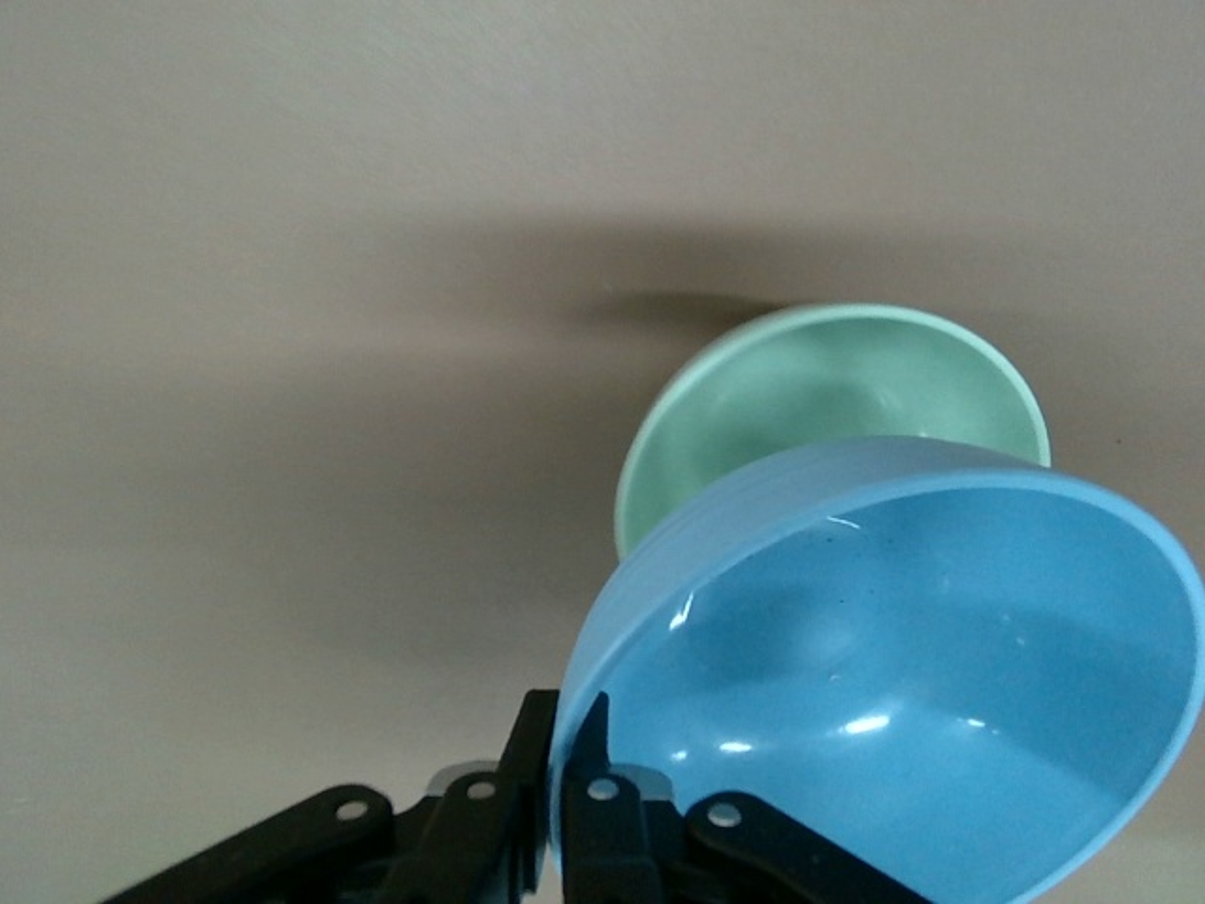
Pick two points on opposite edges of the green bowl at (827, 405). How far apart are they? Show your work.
Real span ≈ 12.2 cm
Opposite edges: (629, 450), (1012, 367)
Span in pixels = sqrt((1012 - 629)^2 + (450 - 367)^2) = 392 px
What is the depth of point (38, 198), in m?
0.233
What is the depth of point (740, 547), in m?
0.117
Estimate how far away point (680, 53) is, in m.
0.222
